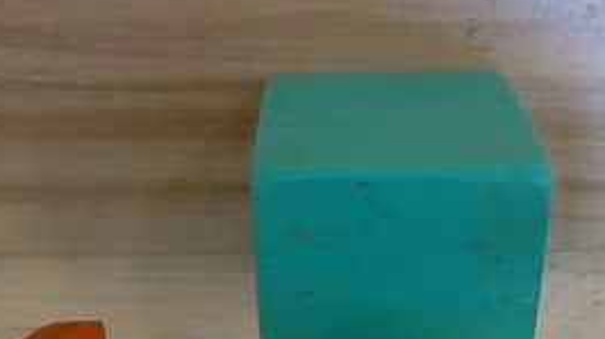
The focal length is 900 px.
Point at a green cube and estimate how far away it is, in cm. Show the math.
Pixel: (401, 187)
Endpoints: (256, 243), (547, 237)
Size in pixels = sqrt((547 - 256)^2 + (243 - 237)^2) = 291 px
Actual size ≈ 3.9 cm
Distance = focal length * actual size / size in pixels = 900 * 3.9 / 291 = 12.1 cm
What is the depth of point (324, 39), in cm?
14.8
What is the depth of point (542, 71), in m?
0.150
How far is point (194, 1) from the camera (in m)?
0.145
